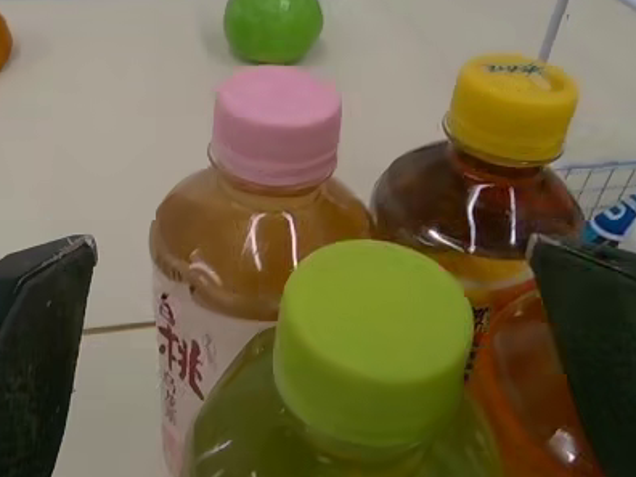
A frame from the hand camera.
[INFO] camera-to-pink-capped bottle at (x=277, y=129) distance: 5.3 inches.
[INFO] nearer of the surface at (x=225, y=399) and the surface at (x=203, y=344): The surface at (x=225, y=399).
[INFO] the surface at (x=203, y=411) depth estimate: 4.8 inches.
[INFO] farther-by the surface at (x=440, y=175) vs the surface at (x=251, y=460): 2.7 inches.
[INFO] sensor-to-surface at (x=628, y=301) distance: 3.2 inches.
